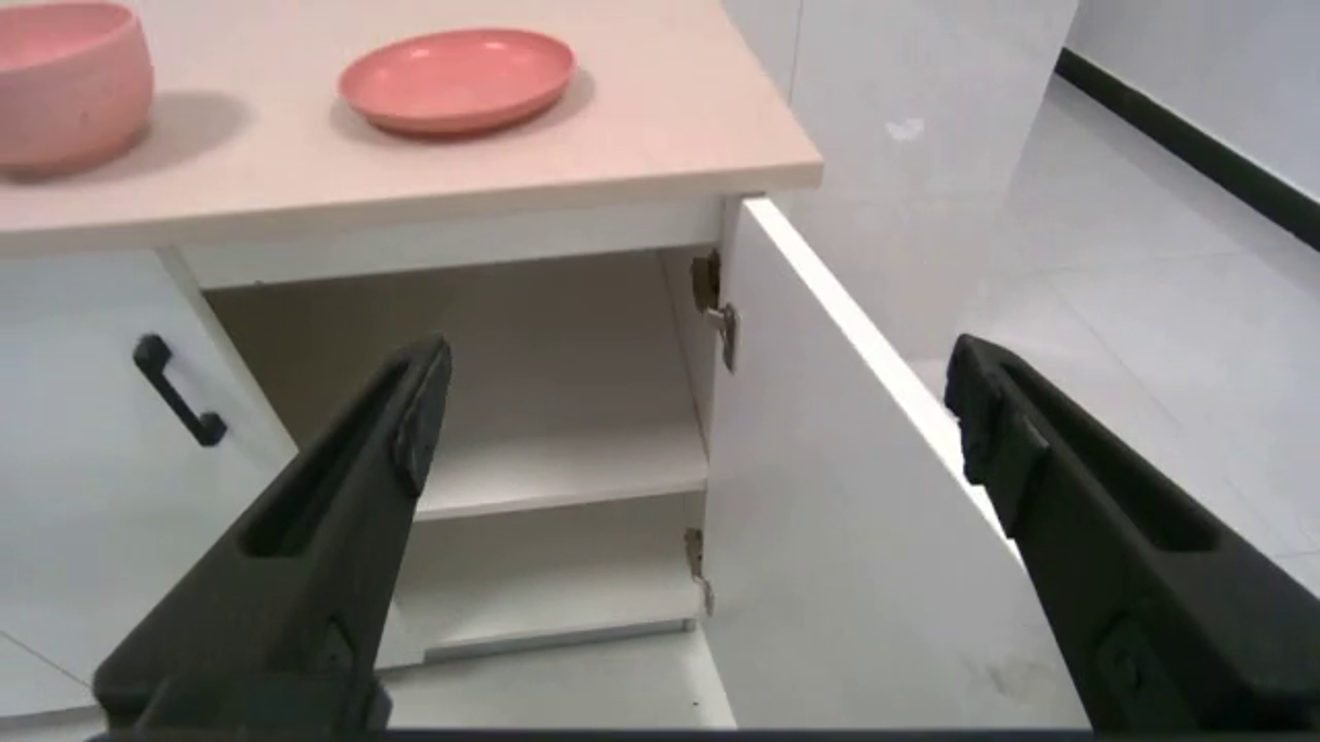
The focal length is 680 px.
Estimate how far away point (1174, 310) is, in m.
1.382
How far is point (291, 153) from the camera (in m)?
0.432
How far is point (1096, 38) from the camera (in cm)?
195.1
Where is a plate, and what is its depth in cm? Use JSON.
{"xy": [456, 79], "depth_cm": 51.2}
